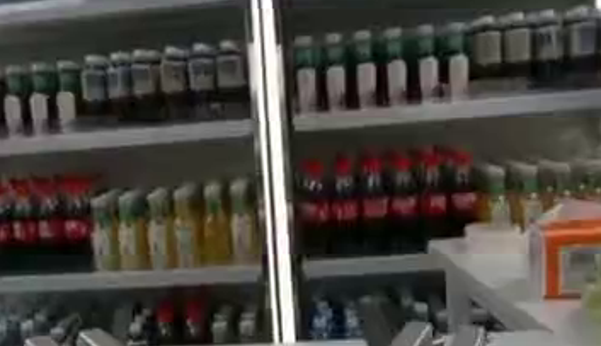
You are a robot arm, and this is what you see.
- farther from lens, point [537, 128] or point [554, 195]: point [537, 128]
- range point [133, 251] to point [162, 239]: 0.3ft
- point [402, 307] to point [554, 195] straight line: 1.5ft
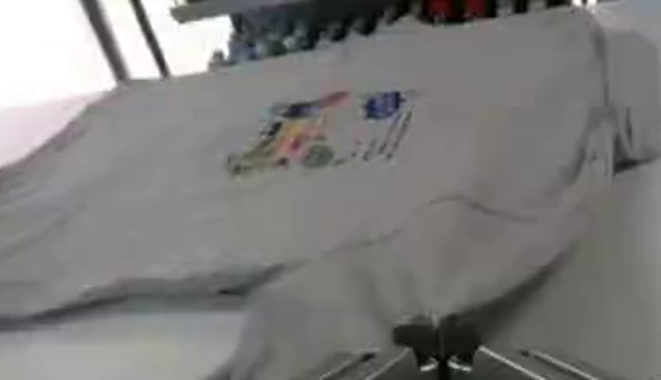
- farther from lens, point [392, 187] or point [570, 2]: point [570, 2]
- range point [570, 2] to point [392, 187]: 3.3ft
- point [518, 284] to point [163, 22] straight line: 7.3ft
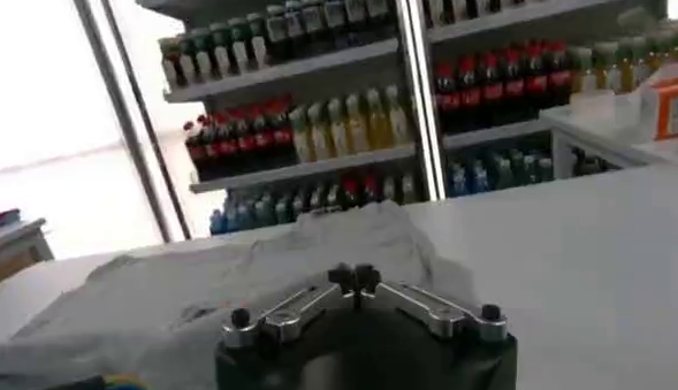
- farther from lens, point [571, 270] or point [215, 167]: point [215, 167]
- range point [261, 275] to point [141, 158]: 6.5ft
- point [569, 38] to point [31, 53] straight line: 8.8ft
